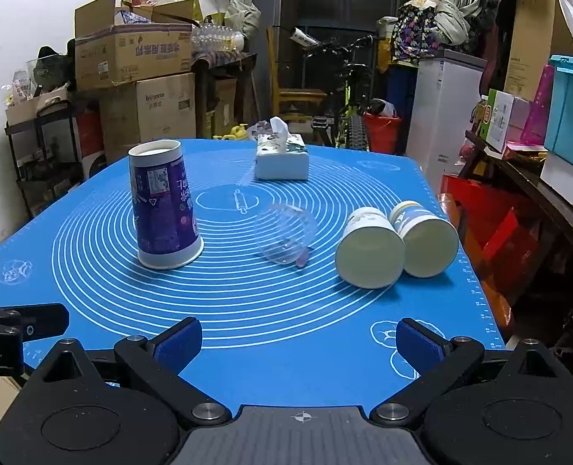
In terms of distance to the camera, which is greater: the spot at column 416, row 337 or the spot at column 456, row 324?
The spot at column 456, row 324
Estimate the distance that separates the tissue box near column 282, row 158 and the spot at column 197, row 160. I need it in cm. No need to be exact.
Approx. 22 cm
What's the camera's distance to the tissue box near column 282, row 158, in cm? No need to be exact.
Approx. 52 cm
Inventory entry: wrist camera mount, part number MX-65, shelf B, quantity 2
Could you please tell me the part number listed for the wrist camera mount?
MX-65
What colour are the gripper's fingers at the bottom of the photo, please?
Black
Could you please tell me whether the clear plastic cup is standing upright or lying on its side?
Lying on its side
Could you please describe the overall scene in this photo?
A table with a blue covering patterned with thin white curved lines holds a few household items, including cups and a tall dark cylinder, with black gripper fingers in the foreground. Behind it is a cluttered room with cardboard boxes, a bicycle and assorted stored belongings.
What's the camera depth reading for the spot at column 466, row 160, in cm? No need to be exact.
Approx. 122 cm
